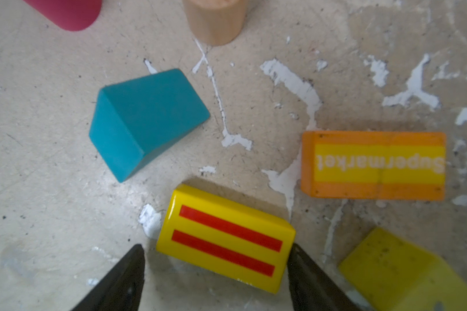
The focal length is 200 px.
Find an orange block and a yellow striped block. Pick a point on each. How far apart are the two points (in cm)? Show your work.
Orange block: pixel (373, 165), depth ~ 8.7 cm
Yellow striped block: pixel (226, 240), depth ~ 8.9 cm
Difference in the image plane ~ 7.3 cm
Depth difference = 8.9 - 8.7 = 0.2 cm
Total distance = sqrt(difference in the image plane**2 + depth difference**2) = sqrt(7.3**2 + 0.2**2) = 7.3 cm
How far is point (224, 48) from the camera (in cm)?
10.2
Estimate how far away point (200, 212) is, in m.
0.09
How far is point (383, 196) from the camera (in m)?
0.09
